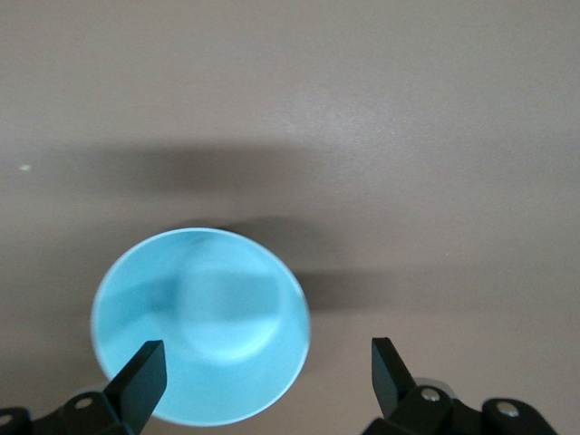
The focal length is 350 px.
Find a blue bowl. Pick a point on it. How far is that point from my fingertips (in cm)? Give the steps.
Where the fingertips would meet: pixel (269, 346), depth ≈ 16.4 cm
Blue bowl: pixel (204, 290), depth ≈ 23.6 cm
Forward = object depth - fingertip depth = 23.6 - 16.4 = 7.2 cm
Right of the fingertips ≈ -4.8 cm
Down from the fingertips ≈ -1.2 cm
Straight-line distance = √(forward² + right² + down²) = √(7.2² + (-4.8)² + (-1.2)²) = 8.7 cm
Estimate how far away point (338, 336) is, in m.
0.246
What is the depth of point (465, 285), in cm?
24.2
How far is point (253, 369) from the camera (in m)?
0.230
